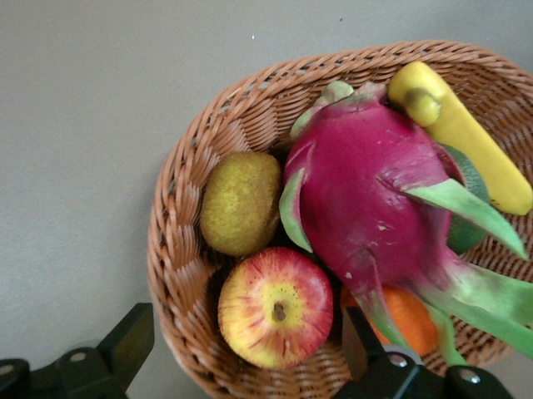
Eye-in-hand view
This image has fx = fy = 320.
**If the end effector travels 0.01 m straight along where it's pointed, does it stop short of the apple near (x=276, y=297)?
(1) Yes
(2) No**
1

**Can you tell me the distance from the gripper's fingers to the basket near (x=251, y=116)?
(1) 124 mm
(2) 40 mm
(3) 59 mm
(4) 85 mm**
1

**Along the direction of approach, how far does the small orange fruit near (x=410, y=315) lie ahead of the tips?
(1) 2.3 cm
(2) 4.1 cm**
2

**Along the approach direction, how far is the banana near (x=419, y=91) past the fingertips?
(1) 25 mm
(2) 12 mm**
1

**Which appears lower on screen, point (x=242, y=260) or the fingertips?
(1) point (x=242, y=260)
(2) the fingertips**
2

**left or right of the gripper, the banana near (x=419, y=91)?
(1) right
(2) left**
1

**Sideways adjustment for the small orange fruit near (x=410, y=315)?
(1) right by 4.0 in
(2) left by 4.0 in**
1

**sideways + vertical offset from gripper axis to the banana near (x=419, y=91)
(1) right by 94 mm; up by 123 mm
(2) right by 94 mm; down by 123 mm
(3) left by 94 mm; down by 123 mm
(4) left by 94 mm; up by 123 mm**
1

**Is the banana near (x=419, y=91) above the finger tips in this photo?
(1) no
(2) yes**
2

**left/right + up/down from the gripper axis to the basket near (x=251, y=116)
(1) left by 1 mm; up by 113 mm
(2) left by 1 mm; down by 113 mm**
1

